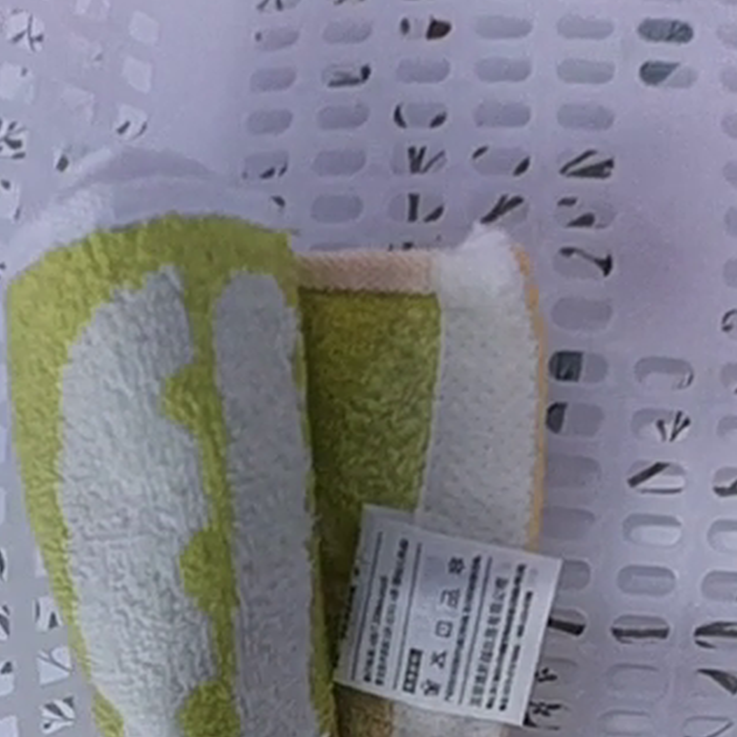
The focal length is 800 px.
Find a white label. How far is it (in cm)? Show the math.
Location: (451, 609)
Edge pixels: (353, 596), (539, 641)
Apparent size = √((539 - 353)² + (641 - 596)²) = 191 px
Physical size ≈ 3.0 cm
Distance = focal length × physical size / apparent size = 800 × 3.0 / 191 = 12.6 cm
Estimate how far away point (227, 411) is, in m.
0.104
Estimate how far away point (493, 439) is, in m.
0.119
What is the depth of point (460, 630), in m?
0.122
